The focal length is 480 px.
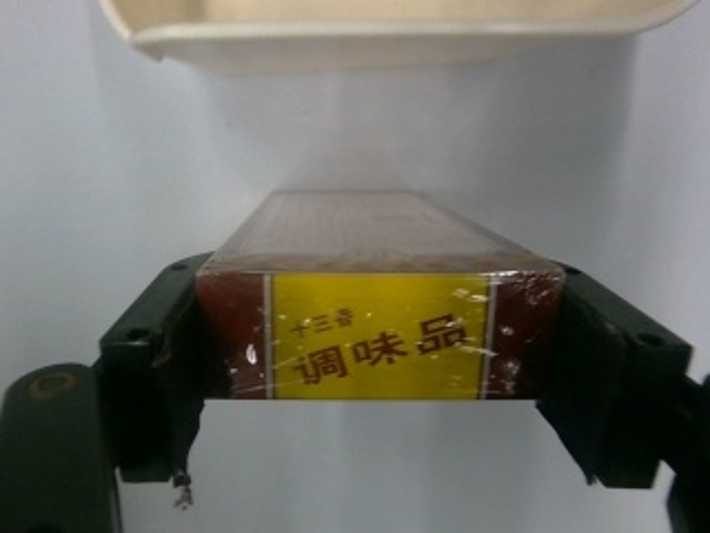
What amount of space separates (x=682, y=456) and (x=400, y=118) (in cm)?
14.9

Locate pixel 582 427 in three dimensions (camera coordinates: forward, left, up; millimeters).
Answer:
(78, -35, -25)

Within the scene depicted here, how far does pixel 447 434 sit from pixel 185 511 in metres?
0.131

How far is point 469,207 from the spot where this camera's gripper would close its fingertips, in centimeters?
10.3

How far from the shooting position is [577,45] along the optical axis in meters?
0.188

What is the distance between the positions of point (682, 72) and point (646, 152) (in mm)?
31

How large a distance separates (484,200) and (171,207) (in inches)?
5.01

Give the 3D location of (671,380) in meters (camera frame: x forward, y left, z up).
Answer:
(0.070, -0.044, -0.016)

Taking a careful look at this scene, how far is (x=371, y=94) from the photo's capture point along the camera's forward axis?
187mm

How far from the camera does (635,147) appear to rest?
19.9cm

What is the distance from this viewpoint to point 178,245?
196 millimetres

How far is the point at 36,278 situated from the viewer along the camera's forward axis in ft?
0.639

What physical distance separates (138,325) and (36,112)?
16.1cm

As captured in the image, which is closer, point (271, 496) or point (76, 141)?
point (76, 141)

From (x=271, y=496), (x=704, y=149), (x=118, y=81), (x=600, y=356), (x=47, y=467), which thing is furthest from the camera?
(x=271, y=496)

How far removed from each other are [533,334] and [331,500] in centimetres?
18.4

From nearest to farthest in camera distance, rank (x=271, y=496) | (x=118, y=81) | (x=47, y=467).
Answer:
1. (x=47, y=467)
2. (x=118, y=81)
3. (x=271, y=496)

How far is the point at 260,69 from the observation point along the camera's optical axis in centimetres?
18.1

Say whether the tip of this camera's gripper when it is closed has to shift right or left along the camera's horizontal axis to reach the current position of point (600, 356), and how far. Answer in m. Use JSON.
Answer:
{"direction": "right", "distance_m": 0.036}

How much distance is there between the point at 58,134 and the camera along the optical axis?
0.597 feet

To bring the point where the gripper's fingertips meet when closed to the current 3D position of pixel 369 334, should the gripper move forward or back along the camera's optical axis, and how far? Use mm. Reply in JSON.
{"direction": "back", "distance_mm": 35}

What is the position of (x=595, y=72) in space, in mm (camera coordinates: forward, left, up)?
(191, -92, 75)

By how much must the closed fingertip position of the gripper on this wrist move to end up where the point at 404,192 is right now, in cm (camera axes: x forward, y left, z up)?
(8.4, -2.0, 3.6)

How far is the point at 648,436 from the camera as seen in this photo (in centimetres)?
7.3

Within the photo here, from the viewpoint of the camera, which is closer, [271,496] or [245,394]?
[245,394]

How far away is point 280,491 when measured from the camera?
227 millimetres

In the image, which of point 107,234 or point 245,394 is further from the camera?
point 107,234
